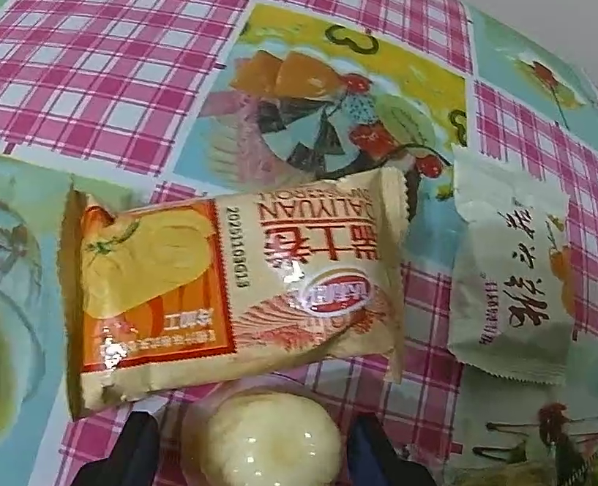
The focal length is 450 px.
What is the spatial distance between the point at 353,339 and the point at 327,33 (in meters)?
0.157

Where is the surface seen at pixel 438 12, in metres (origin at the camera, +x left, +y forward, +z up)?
(-0.088, 0.245, 0.145)

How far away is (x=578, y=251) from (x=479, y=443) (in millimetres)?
112

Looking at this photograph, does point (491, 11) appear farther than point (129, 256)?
Yes

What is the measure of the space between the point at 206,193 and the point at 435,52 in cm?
15.5

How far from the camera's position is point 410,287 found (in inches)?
6.23

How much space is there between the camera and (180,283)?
109mm

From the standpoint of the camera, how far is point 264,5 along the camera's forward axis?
0.206 meters

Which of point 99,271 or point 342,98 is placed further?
point 342,98

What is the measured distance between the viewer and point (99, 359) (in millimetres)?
103

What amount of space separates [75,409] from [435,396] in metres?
0.115

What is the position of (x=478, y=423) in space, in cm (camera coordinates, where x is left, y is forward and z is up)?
(-6.6, 14.4, -6.2)

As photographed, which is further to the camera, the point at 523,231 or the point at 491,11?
the point at 491,11

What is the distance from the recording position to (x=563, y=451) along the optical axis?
0.149 meters

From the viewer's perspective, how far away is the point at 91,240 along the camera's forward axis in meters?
0.111

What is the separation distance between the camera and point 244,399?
3.87 inches

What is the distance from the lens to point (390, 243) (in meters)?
0.132

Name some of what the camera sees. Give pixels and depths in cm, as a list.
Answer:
- pale green packet (512, 282): 14.8 cm
- bench (121, 47): 17.4 cm
- pale round jelly cup (268, 461): 9.0 cm
